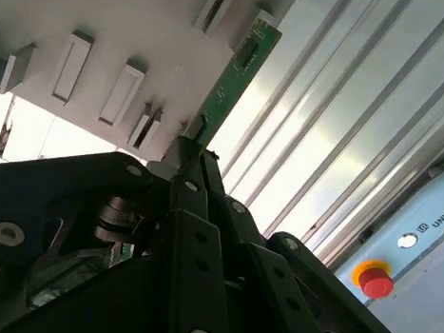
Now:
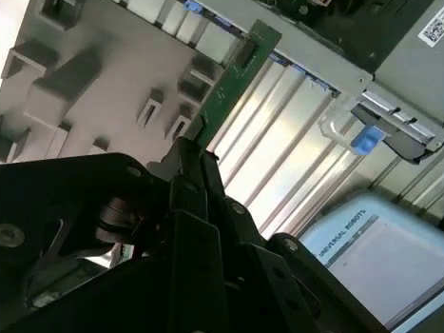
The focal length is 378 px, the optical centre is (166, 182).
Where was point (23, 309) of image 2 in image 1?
on the gripper
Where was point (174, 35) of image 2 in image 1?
out of view
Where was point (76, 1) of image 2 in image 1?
out of view
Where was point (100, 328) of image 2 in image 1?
on the gripper
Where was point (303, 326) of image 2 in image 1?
on the gripper
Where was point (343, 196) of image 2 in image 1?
out of view
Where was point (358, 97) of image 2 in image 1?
out of view
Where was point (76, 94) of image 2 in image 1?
out of view
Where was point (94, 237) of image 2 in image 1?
on the gripper
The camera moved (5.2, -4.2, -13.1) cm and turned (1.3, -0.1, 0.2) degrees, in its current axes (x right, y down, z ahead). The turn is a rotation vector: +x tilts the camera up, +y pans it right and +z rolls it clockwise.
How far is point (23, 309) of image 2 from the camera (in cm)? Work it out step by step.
Same point in image 1: it moves with the camera, so can't triangulate
Depth ≈ 7.3 cm
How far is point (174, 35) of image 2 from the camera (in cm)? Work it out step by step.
Same point in image 1: out of view, so can't triangulate
Depth ≈ 38.3 cm
